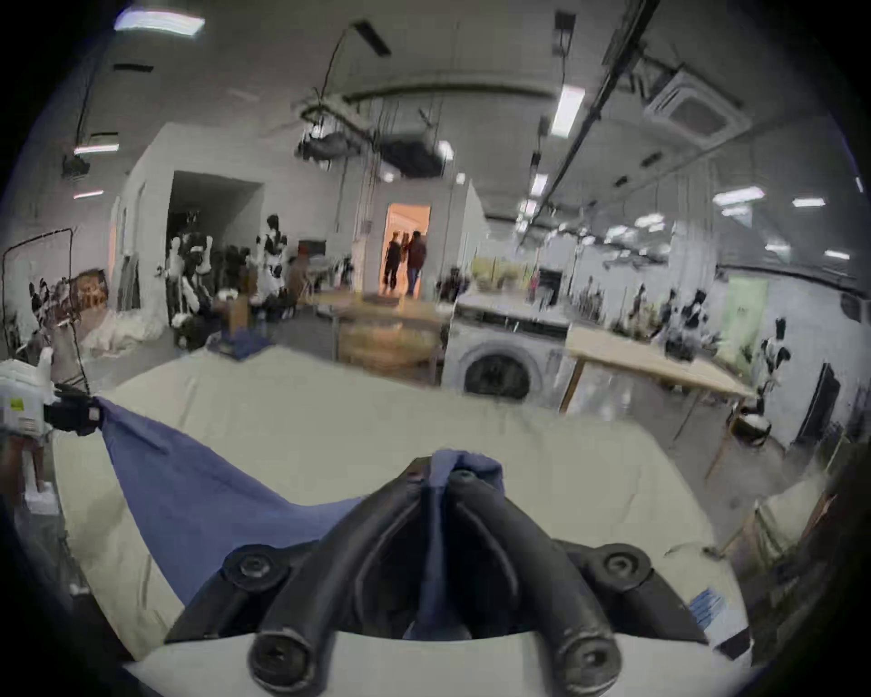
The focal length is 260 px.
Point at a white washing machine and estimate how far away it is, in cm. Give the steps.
Location: (506, 345)
Edges: (449, 337), (566, 359)
Size in pixels = sqrt((566 - 449)^2 + (359 - 337)^2) = 119 px
Physical size ≈ 59.7 cm
Depth = focal length * physical size / size in pixels = 260 * 59.7 / 119 = 130.4 cm
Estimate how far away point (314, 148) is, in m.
4.01
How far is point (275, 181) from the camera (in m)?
3.64
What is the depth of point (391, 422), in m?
0.72
